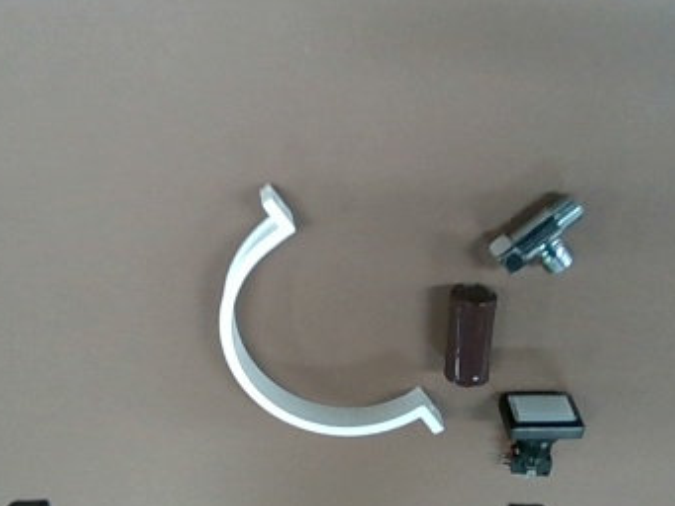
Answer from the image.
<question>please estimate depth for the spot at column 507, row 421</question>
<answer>Approximately 517 mm.</answer>
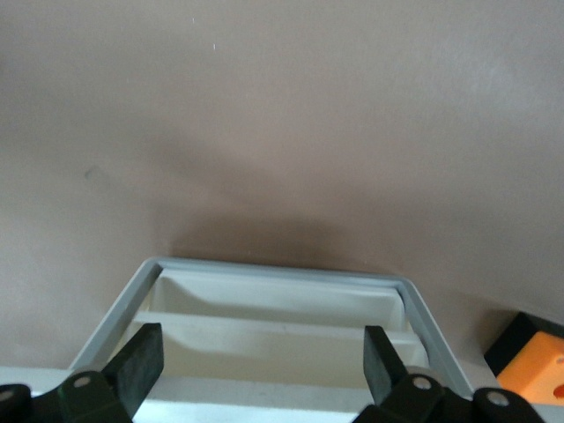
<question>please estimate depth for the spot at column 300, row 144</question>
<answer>Approximately 318 mm.</answer>
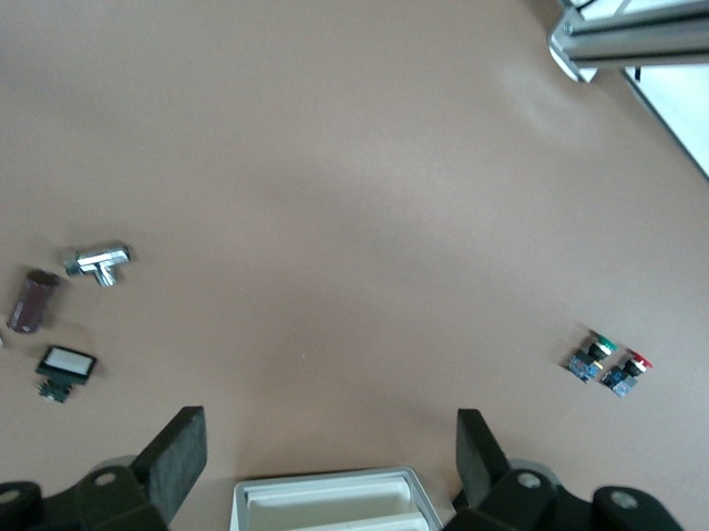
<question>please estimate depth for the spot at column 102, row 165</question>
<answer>Approximately 417 mm.</answer>
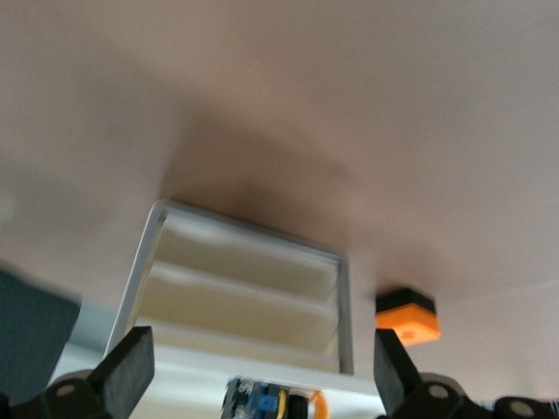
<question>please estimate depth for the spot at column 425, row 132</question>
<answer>Approximately 352 mm.</answer>
